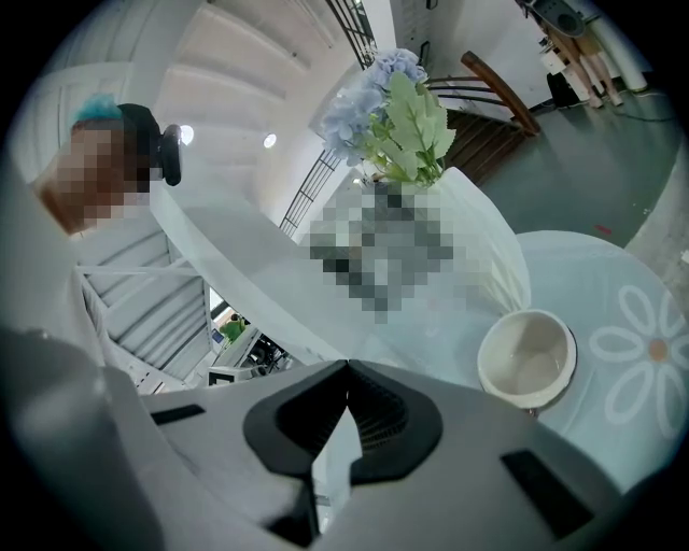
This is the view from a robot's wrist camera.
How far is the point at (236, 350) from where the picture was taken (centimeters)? around 49.4 cm
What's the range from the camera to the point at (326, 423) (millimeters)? around 78 mm
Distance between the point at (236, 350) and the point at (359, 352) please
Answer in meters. around 0.440 m
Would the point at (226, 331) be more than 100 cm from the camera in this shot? no
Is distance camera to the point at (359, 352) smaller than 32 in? yes
